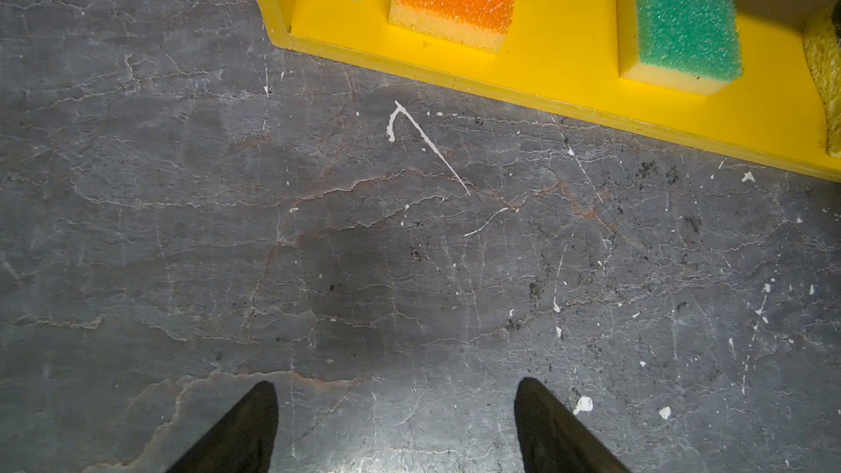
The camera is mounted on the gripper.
Query: How much do the fingers need to go left or right to get in line with the yellow bottom board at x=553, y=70? Answer in inches.
Result: right by 4.0
Query: L/R offset to the orange sponge from the tips? Answer in inches.
Result: right by 1.3
Query: Along the gripper's pointing direction, would the yellow bottom board lie beyond a 2.5 in advance?
Result: yes
Query: What forward advance puts the fingertips level with the orange sponge? Answer in inches. Number only.
Result: 5.7
